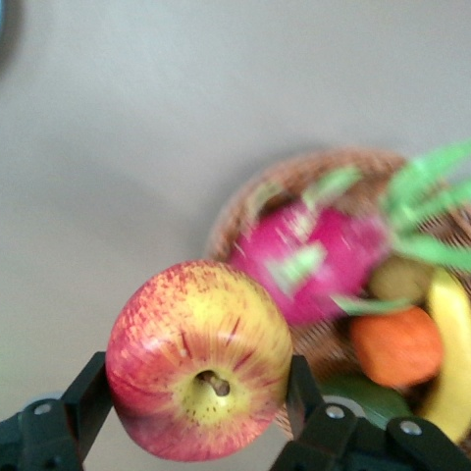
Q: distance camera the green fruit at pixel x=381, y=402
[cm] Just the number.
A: 32.7
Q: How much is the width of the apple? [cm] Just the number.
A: 6.4
